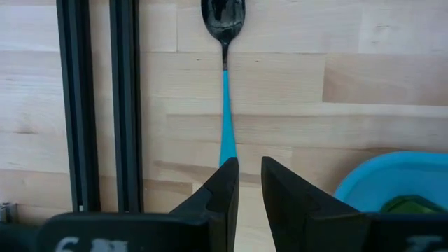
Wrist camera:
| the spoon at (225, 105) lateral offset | 1 centimeter left |
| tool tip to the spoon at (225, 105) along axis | 13 centimeters |
